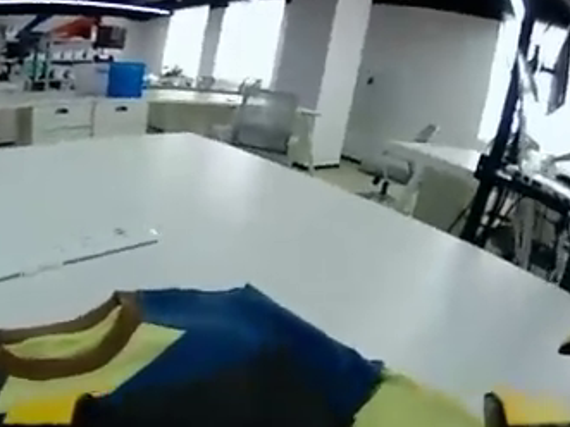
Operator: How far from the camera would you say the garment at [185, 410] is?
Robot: 191 mm, roughly.
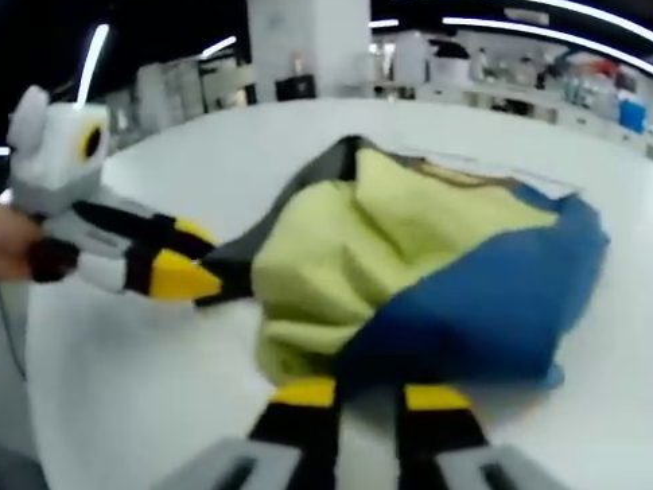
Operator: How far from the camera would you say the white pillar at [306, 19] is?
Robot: 2088 mm, roughly.
